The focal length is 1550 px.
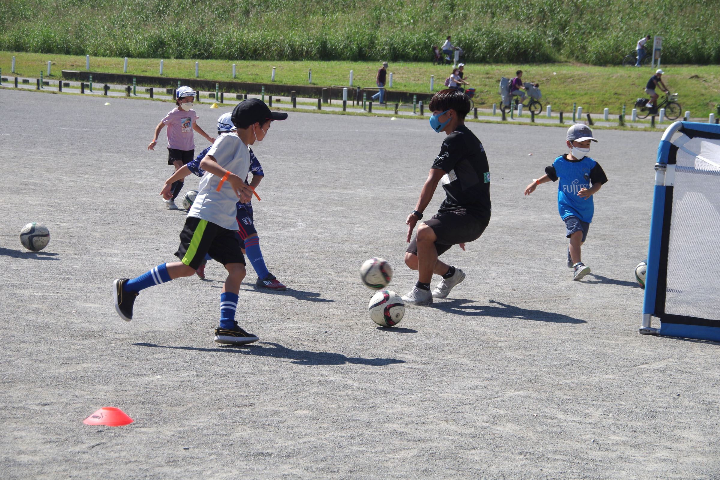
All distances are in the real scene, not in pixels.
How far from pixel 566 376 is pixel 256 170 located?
604 centimetres

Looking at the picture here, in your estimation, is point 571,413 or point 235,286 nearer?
point 571,413

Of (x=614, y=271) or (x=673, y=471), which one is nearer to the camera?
(x=673, y=471)

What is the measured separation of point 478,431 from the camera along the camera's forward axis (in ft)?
27.9

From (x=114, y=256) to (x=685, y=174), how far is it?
22.2 feet

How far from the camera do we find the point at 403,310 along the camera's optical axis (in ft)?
42.1

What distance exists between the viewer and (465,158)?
14039 mm

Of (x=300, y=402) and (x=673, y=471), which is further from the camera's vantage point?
(x=300, y=402)

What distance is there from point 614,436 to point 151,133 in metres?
35.1

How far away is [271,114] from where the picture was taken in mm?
12148

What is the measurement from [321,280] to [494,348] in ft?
14.6

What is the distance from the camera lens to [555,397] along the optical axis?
31.8ft

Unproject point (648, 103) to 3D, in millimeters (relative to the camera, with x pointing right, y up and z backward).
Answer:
(12946, 6139, -69687)

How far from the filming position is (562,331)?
12953mm

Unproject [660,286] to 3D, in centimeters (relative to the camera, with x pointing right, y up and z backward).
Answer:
(254, -39, -1312)

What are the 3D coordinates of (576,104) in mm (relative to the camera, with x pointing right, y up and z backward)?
(10638, 6633, -76125)

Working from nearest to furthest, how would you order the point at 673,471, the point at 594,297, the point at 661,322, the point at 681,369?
the point at 673,471, the point at 681,369, the point at 661,322, the point at 594,297

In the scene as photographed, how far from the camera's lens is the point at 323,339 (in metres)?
12.0

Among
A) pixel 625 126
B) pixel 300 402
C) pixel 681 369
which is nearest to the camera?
pixel 300 402

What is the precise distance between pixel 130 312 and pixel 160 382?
2047 millimetres

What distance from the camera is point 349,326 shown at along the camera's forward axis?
507 inches

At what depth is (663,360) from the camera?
455 inches

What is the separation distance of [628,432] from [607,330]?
449 cm
